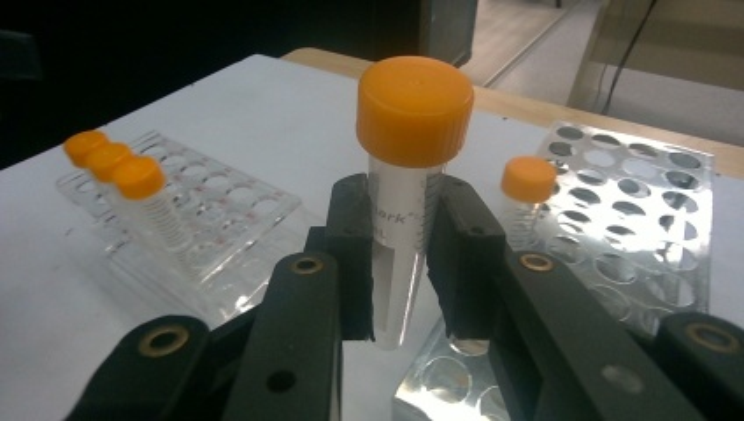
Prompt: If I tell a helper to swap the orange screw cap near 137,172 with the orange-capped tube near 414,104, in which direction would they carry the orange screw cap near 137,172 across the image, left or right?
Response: right

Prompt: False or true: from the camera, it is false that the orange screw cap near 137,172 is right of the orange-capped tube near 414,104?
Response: true

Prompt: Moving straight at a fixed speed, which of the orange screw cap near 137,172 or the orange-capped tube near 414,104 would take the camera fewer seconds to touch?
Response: the orange-capped tube

